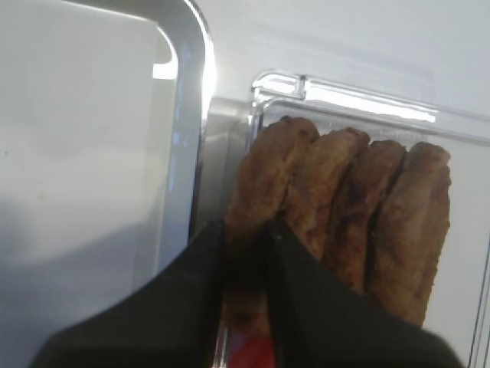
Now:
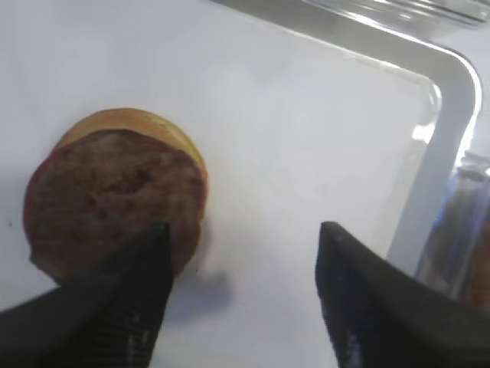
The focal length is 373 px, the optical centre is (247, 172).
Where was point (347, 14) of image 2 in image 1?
out of view
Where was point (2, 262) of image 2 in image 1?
out of view
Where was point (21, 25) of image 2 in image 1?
out of view
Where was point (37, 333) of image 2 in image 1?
on the gripper
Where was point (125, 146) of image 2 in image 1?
out of view
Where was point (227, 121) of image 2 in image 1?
out of view
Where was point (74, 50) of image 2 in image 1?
out of view
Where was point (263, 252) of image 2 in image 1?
out of view
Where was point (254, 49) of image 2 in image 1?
out of view
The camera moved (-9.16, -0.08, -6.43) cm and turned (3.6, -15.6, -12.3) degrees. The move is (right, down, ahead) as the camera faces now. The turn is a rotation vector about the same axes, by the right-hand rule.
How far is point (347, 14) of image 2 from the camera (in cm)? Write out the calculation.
Same point in image 1: out of view, so can't triangulate
Depth ≈ 20.5 cm
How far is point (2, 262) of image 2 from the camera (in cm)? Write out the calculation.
Same point in image 1: out of view, so can't triangulate
Depth ≈ 22.8 cm
